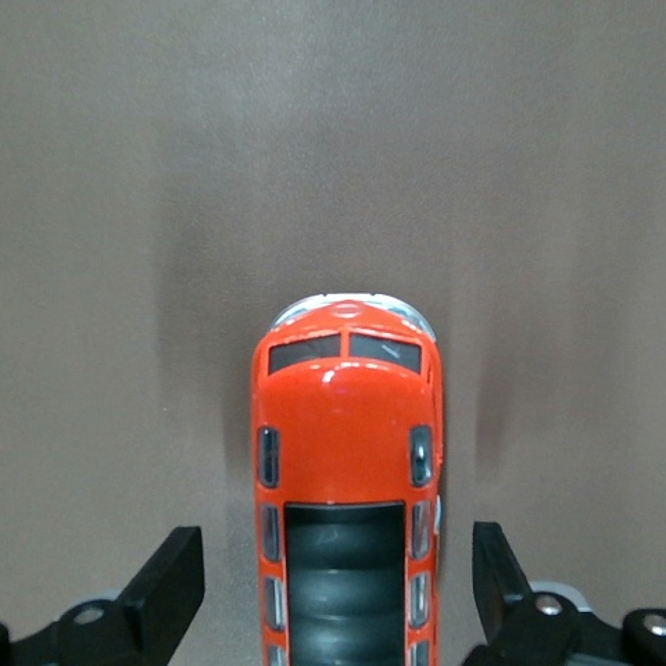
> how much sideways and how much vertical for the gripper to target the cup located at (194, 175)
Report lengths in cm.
I'd need a view that shows the cup, and this one doesn't.
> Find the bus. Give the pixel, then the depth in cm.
(344, 479), 11.9 cm
